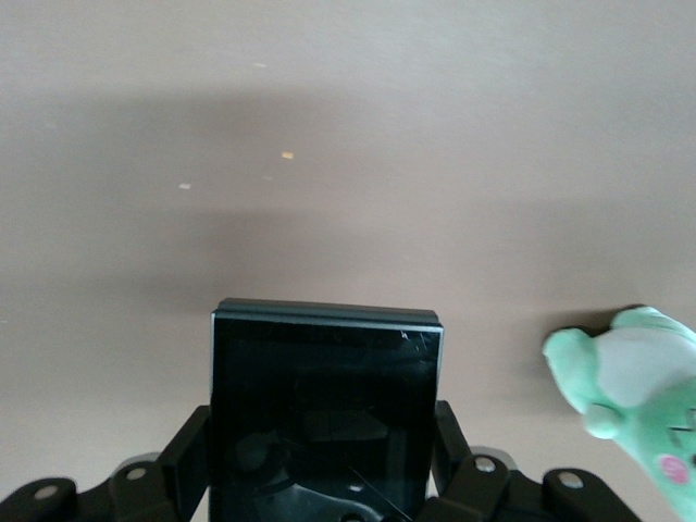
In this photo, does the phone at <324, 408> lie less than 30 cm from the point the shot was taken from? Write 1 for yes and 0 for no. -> 1
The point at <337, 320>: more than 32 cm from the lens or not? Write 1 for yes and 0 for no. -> 0
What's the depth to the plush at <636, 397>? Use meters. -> Maybe 0.293 m.
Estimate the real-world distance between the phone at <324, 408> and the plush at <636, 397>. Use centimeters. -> 25.7 cm
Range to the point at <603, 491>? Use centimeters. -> Depth: 9.6 cm.
